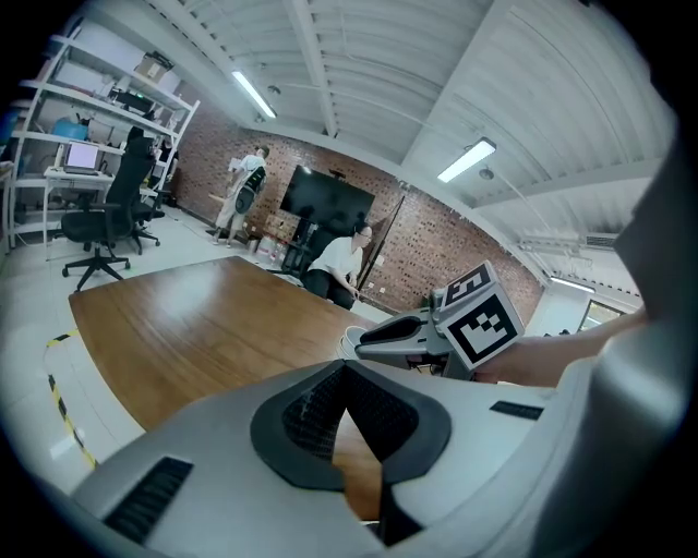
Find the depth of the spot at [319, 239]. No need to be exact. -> 2.0m.
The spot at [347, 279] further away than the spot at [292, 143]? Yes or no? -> No.
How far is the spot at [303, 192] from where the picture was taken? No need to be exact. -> 2.2m.
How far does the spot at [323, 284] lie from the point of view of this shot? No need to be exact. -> 1.6m.
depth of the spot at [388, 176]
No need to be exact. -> 2.8m.
